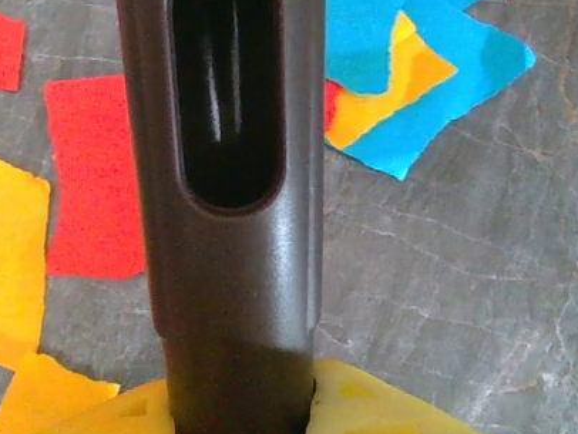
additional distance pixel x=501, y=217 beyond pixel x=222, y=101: 4.6 inches.
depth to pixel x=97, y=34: 6.5 inches.
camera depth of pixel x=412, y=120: 6.9 inches.
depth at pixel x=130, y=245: 6.3 inches.
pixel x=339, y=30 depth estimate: 6.7 inches.
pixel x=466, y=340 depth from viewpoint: 6.8 inches.
